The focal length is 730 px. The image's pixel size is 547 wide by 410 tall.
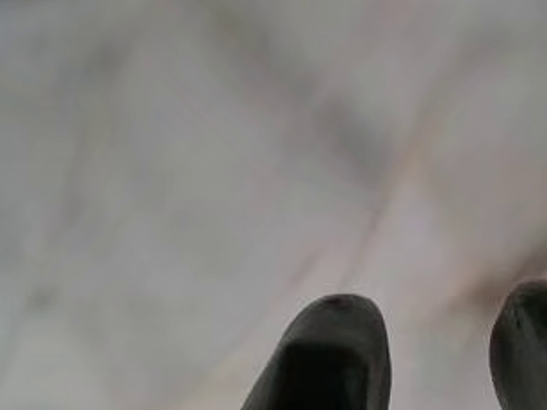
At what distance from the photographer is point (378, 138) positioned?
2.221 ft

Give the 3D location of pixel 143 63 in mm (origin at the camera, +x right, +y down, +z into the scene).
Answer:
(-138, -152, 835)

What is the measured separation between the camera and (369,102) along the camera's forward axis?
0.687 m

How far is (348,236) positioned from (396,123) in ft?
0.374

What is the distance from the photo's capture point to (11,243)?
0.871 metres

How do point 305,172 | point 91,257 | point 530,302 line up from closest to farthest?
point 530,302, point 305,172, point 91,257

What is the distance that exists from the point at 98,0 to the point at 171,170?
0.705 feet

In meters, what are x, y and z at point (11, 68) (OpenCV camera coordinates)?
(-0.292, -0.152, 0.890)

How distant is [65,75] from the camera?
867 millimetres

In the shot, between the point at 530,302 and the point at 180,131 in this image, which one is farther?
the point at 180,131

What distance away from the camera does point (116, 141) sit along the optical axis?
0.836m

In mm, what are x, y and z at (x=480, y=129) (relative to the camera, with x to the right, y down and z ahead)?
(184, -68, 634)

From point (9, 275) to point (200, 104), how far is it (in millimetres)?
298

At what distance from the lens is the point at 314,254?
699 mm

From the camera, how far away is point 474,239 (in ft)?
2.069

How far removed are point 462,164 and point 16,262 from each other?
520 millimetres

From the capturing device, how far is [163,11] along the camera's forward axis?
834 millimetres

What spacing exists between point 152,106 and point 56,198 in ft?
0.503

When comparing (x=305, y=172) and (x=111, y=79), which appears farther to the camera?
(x=111, y=79)

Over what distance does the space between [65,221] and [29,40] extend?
21.2 cm

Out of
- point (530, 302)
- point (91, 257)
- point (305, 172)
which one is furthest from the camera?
point (91, 257)

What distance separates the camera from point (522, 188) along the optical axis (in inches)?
24.28
